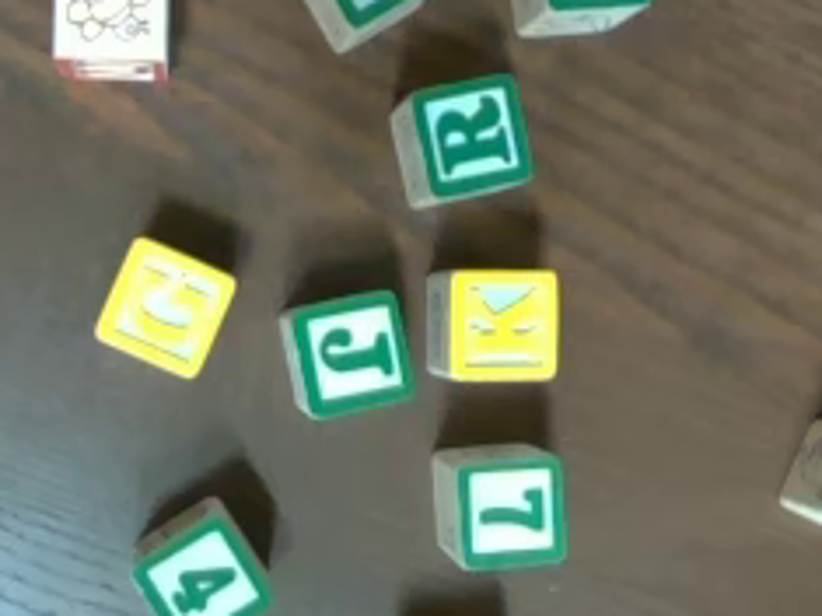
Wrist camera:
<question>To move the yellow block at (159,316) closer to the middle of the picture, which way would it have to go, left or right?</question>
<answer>Right</answer>
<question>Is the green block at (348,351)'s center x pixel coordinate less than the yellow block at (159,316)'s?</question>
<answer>No</answer>
